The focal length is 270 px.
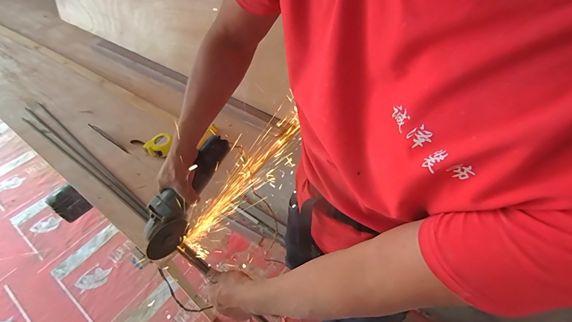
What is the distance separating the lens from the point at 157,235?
0.501m

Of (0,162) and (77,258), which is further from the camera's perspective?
(0,162)

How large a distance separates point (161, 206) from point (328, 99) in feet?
1.367

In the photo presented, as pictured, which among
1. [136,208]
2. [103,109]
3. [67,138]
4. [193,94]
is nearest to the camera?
[193,94]

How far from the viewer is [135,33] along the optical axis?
3.594 ft

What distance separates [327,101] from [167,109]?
0.765 meters

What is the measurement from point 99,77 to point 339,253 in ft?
3.712

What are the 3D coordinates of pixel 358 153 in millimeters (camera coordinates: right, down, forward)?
(72, -7, 268)

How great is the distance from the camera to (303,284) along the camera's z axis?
34.5cm

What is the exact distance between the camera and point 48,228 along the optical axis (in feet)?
4.847

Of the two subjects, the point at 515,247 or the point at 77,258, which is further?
the point at 77,258

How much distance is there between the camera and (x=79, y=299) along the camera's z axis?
4.041ft

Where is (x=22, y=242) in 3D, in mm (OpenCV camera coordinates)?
(-1419, 443, 1386)

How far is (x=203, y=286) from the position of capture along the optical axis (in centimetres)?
128.8

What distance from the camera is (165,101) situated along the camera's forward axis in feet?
3.006

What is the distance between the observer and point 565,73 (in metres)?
0.137

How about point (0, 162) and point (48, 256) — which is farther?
point (0, 162)

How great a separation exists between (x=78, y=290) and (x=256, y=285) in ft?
4.402

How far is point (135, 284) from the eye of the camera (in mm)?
1299

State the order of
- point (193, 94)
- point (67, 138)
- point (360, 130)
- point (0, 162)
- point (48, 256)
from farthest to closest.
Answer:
point (0, 162) > point (48, 256) > point (67, 138) > point (193, 94) > point (360, 130)

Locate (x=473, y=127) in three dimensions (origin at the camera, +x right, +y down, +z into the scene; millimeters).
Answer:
(120, -21, 177)

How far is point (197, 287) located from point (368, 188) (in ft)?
4.158

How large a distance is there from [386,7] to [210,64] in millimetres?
305
